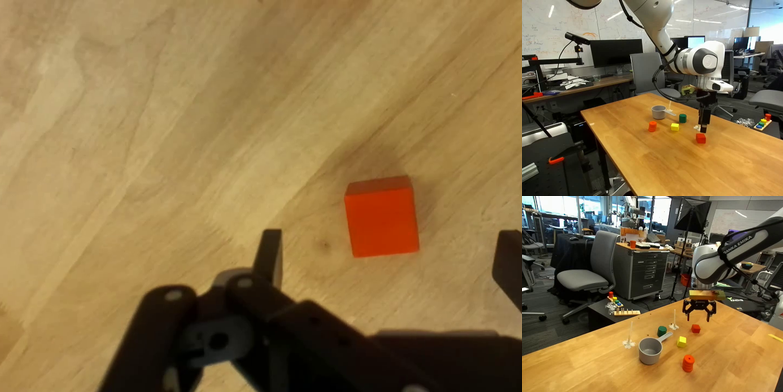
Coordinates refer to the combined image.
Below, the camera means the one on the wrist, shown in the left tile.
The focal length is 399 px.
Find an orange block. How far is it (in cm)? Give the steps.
Position in the image: (382, 223)
Opposite edges: (347, 221), (415, 213)
Size in pixels = sqrt((415 - 347)**2 + (221 - 213)**2) = 68 px
Actual size ~ 3.2 cm
Distance from the camera = focal length * actual size / size in pixels = 399 * 3.2 / 68 = 18.8 cm
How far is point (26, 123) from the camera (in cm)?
24.0
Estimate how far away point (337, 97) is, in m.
0.21
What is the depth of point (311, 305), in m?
0.10
